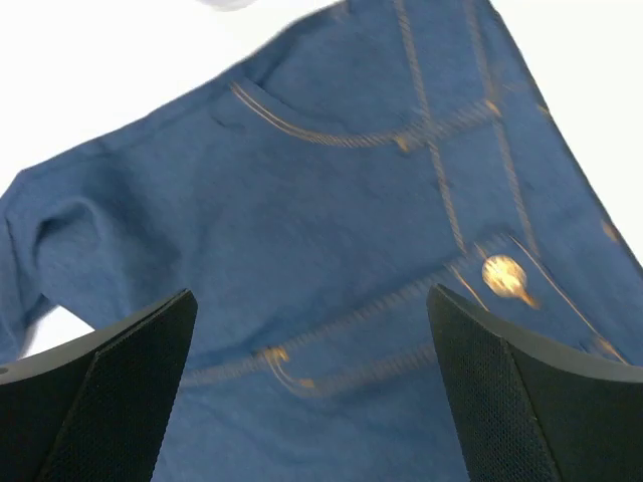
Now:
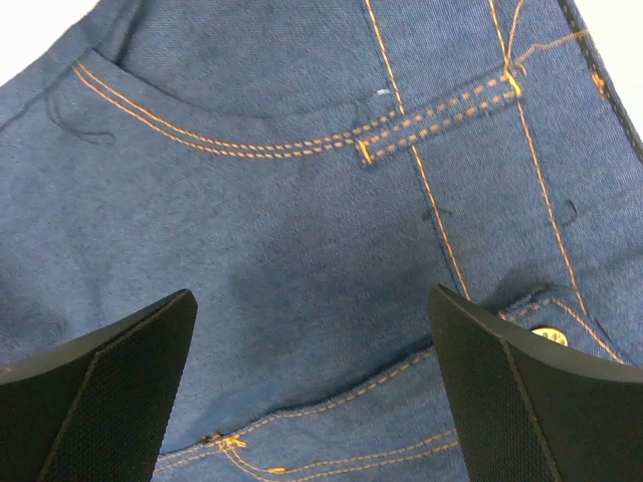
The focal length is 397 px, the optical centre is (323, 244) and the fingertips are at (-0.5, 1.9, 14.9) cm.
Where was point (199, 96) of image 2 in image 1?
[305, 107]
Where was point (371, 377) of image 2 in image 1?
[389, 297]
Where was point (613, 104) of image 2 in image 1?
[554, 126]
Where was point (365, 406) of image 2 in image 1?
[382, 318]
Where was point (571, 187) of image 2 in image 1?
[529, 174]
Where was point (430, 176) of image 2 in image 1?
[442, 162]
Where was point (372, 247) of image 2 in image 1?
[400, 203]
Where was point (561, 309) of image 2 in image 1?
[519, 248]
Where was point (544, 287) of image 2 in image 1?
[507, 232]
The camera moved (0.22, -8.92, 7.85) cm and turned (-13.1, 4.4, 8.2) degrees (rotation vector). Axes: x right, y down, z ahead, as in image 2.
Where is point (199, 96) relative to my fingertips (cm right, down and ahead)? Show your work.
Match in image 1: (305, 107)
Lens distortion: small
Without the rotation = (305, 107) rotated by (13.1, -4.4, -8.2) degrees = (241, 0)
Shift in y = 0 - 96 = -96 px
Pixels from centre = 0 - 244 = -244 px
Depth = (focal length * move down - pixels from centre * move ahead) / shift = (397 * (-8.92) - (-244) * 7.85) / (-96) = (-3541.24 - (-1915.4)) / (-96) = -1625.84 / (-96) = 16.9 cm
Right of the camera = (x - centre x) * depth / focal length = (199 - 323) * 16.9 / 397 = -5.3 cm
Down from the camera = (y - centre y) * depth / focal length = (96 - 244) * 16.9 / 397 = -6.3 cm
From the fingertips = (right, down, depth) - fingertips = (-5.3, -6.3, 16.9) - (-0.5, 1.9, 14.9) = (-4.8, -8.2, 2.0) cm
Is that point where the fingertips would close? no
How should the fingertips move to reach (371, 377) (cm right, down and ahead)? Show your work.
Match in image 1: (389, 297)
Lens distortion: small
Without the rotation = (389, 297) rotated by (13.1, -4.4, -8.2) degrees = (358, 198)
Shift in y = 198 - 377 = -179 px
Pixels from centre = 198 - 244 = -46 px
Depth = (focal length * move down - pixels from centre * move ahead) / shift = (397 * (-8.92) - (-46) * 7.85) / (-179) = (-3541.24 - (-361.1)) / (-179) = -3180.14 / (-179) = 17.8 cm
Right of the camera = (x - centre x) * depth / focal length = (371 - 323) * 17.8 / 397 = 2.2 cm
Down from the camera = (y - centre y) * depth / focal length = (377 - 244) * 17.8 / 397 = 6.0 cm
From the fingertips = (right, down, depth) - fingertips = (2.2, 6.0, 17.8) - (-0.5, 1.9, 14.9) = (2.7, 4.1, 2.9) cm
Is that point where the fingertips would close? no
